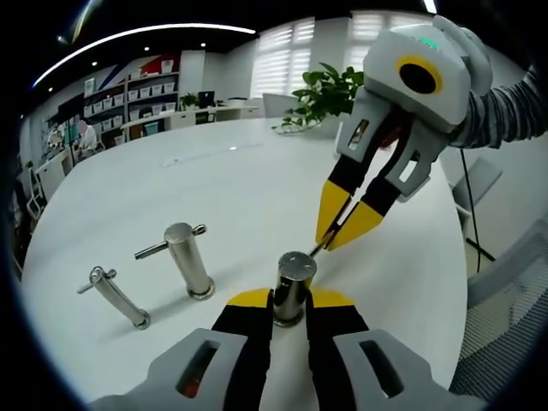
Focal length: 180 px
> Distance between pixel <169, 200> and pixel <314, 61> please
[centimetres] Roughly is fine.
Close to 332 cm.
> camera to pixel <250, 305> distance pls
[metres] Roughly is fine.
0.08 m or so.
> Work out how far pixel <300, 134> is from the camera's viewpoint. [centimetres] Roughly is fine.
Maybe 72 cm.
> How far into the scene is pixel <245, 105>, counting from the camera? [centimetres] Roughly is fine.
I'd estimate 308 cm.
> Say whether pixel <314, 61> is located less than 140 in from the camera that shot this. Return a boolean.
True
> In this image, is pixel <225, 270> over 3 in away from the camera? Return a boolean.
True
